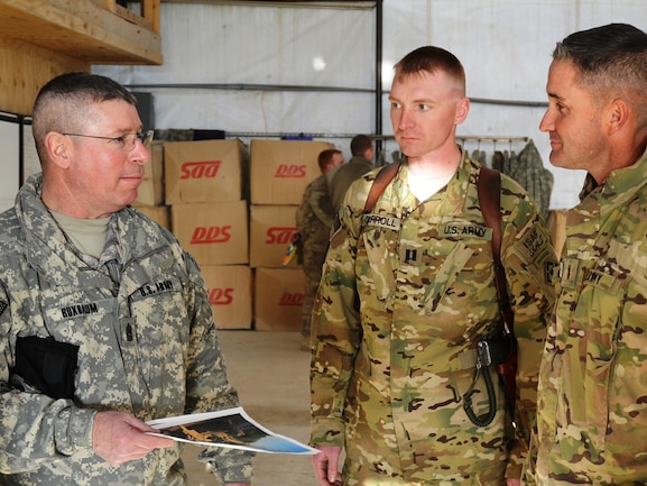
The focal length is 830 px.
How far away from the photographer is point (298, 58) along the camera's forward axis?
889 cm

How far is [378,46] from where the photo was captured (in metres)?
8.78

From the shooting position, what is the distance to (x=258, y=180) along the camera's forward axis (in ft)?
28.1

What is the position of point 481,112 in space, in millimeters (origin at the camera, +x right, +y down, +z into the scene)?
(1684, -1386, 8832)

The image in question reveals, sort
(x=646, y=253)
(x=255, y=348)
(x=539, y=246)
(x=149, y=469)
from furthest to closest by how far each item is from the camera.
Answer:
(x=255, y=348) > (x=539, y=246) > (x=149, y=469) > (x=646, y=253)

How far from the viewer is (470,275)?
7.22 ft

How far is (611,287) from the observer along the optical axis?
1.50 metres

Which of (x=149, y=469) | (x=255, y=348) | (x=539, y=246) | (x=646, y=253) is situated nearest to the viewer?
(x=646, y=253)

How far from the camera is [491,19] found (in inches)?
345

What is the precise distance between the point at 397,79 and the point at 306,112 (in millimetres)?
6672

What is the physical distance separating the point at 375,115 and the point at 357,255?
21.8 feet

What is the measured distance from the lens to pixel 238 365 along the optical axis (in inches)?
276

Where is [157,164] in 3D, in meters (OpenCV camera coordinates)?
(-1.72, -0.82, 8.74)

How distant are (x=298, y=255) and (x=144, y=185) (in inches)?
75.8

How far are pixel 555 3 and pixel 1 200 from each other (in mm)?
5893

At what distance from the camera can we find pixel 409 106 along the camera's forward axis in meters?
2.28

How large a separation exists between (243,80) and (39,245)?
729cm

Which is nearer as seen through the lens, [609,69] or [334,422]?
[609,69]

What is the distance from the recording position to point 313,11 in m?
8.87

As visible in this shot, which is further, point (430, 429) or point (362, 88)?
point (362, 88)

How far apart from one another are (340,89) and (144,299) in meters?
7.21

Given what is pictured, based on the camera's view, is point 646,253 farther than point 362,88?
No

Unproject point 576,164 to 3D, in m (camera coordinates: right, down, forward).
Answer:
(0.51, -0.16, 1.67)
